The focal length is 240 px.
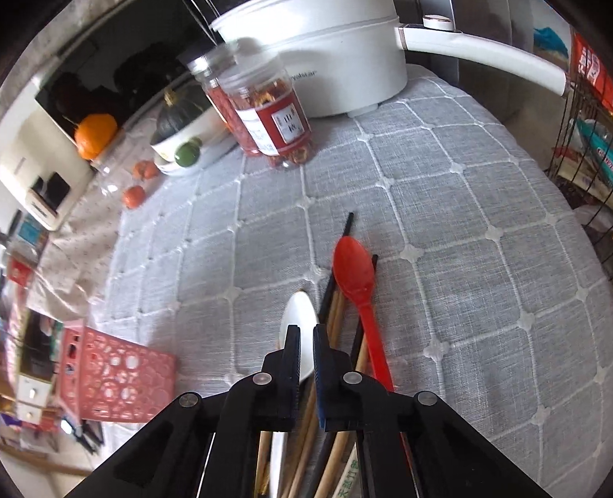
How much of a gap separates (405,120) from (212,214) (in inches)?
9.51

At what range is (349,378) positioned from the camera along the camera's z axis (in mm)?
76

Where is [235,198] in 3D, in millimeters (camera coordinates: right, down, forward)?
(-76, -56, 249)

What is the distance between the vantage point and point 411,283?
0.491ft

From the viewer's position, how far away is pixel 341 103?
238 millimetres

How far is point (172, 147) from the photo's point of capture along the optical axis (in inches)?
10.00

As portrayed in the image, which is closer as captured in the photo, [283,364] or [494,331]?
[283,364]

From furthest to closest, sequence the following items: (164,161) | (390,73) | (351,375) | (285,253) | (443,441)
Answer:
(164,161), (390,73), (285,253), (351,375), (443,441)

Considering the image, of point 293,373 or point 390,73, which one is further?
point 390,73

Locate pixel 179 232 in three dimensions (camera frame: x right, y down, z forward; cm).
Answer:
(-15.1, -2.2, 25.8)

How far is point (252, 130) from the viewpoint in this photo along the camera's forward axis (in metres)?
0.20

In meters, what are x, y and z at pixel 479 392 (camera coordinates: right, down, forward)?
(0.107, 0.085, 0.098)

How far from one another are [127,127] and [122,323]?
1.225ft

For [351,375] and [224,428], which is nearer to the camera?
[224,428]

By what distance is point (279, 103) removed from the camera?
0.18 metres

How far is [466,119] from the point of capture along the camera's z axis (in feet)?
0.67

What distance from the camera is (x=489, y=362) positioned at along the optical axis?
4.13 inches

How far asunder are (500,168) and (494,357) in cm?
16.8

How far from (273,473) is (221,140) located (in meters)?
0.34

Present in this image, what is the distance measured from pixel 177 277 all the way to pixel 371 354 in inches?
7.93

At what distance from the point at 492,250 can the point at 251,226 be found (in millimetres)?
206

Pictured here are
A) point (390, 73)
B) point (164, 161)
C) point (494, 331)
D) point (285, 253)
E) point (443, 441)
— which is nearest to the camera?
point (443, 441)

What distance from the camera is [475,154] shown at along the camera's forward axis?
0.18 metres
